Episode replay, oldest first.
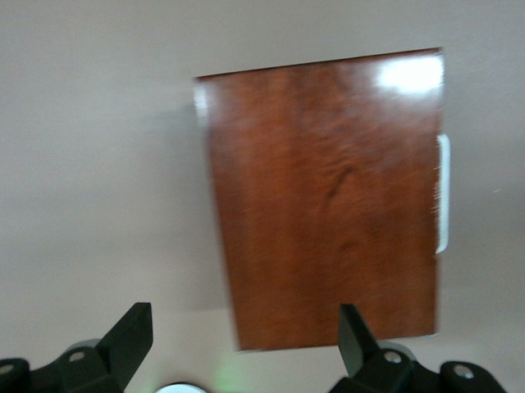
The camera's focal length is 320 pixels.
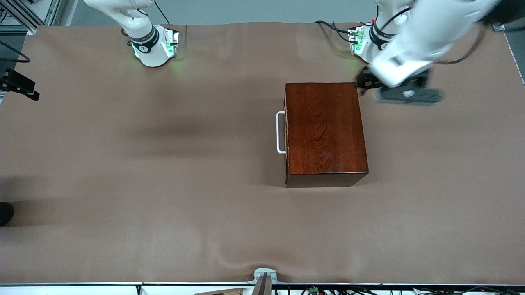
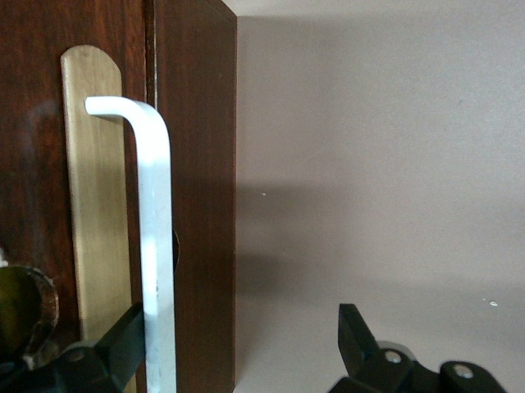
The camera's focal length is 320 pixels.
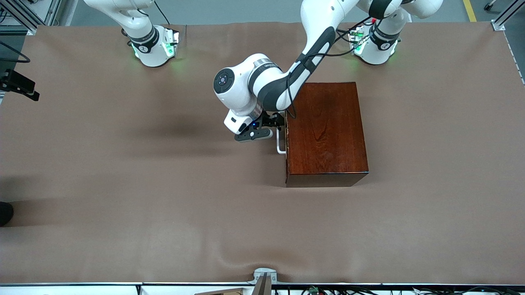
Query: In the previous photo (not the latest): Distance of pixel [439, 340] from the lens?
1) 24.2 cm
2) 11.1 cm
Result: 1)
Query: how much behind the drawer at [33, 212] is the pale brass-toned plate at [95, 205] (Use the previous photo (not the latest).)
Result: 2.0 cm.
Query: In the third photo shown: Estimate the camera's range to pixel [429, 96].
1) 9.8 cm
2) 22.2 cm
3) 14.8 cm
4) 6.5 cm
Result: 2)
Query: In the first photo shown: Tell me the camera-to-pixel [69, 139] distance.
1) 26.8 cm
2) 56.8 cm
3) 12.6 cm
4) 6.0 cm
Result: 2)
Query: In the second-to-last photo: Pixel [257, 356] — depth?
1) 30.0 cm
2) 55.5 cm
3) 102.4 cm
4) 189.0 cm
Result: 1)
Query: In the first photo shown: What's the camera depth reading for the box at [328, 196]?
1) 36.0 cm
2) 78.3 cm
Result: 1)
